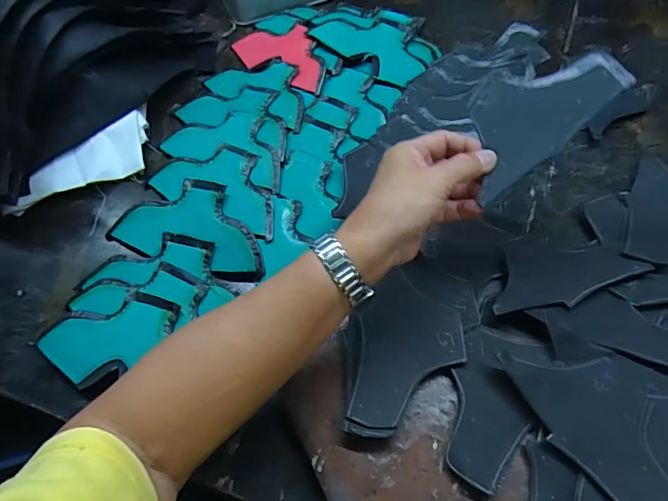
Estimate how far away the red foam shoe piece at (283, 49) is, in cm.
59.6
